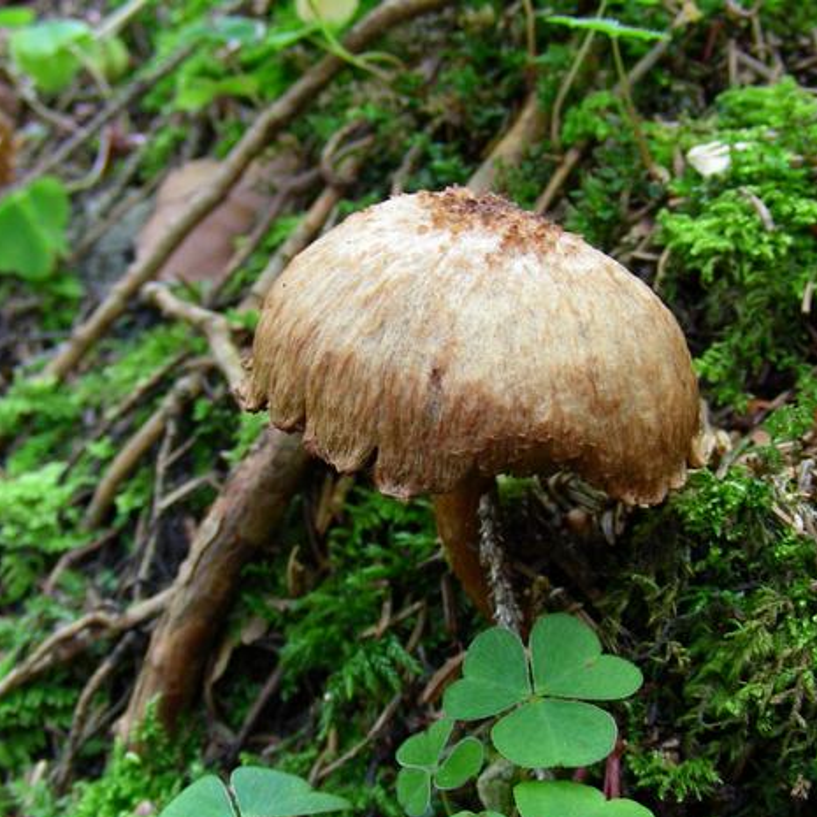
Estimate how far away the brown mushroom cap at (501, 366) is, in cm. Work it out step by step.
Opposite edges: (244, 389), (700, 389)
Real span ≈ 7.4 cm
Span in the image = 700 - 244 = 456 px
Focal length ≈ 1350 px
Depth = focal length × real span / span in the image = 1350 × 7.4 / 456 = 21.9 cm
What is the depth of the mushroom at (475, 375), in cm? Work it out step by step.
Opposite edges: (337, 223), (659, 502)
Real span ≈ 7.1 cm
Span in the image = √((659 - 337)² + (502 - 223)²) = 426 px
Depth = focal length × real span / span in the image = 1350 × 7.1 / 426 = 22.5 cm
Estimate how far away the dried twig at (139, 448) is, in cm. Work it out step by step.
Opposite edges: (202, 366), (83, 522)
Real span ≈ 4.6 cm
Span in the image = √((202 - 83)² + (522 - 366)²) = 196 px
Depth = focal length × real span / span in the image = 1350 × 4.6 / 196 = 31.7 cm
